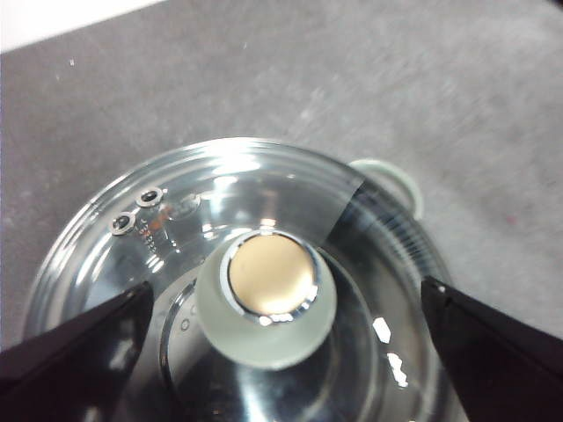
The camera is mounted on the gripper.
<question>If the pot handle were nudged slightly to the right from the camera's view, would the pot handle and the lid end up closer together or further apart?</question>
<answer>further apart</answer>
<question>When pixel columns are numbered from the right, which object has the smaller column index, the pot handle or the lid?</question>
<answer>the pot handle</answer>
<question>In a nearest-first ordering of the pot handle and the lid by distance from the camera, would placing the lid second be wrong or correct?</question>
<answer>wrong</answer>
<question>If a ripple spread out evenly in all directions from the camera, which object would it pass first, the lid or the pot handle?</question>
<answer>the lid</answer>
